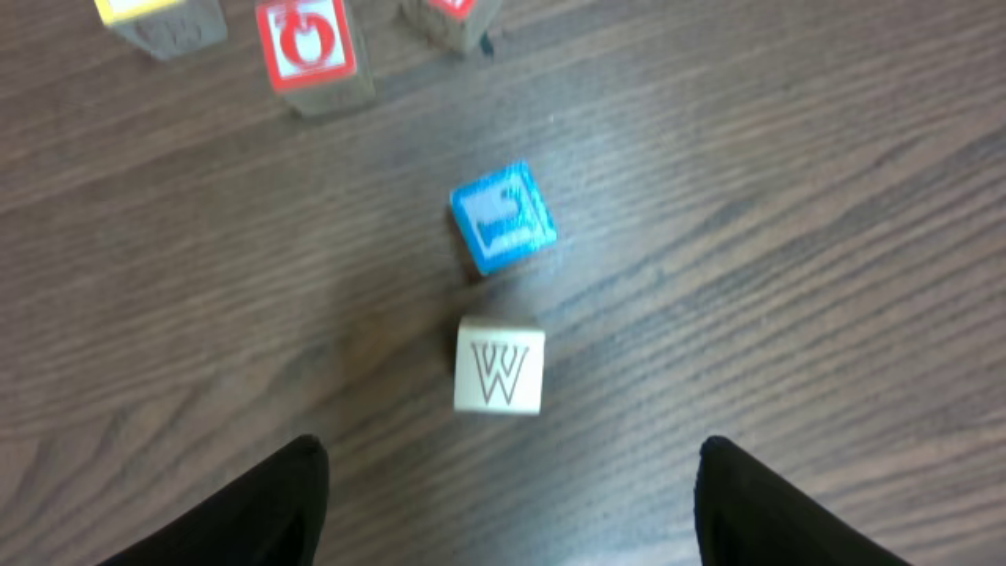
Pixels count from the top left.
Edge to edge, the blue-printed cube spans 29mm.
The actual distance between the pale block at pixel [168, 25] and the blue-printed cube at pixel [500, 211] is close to 134mm.
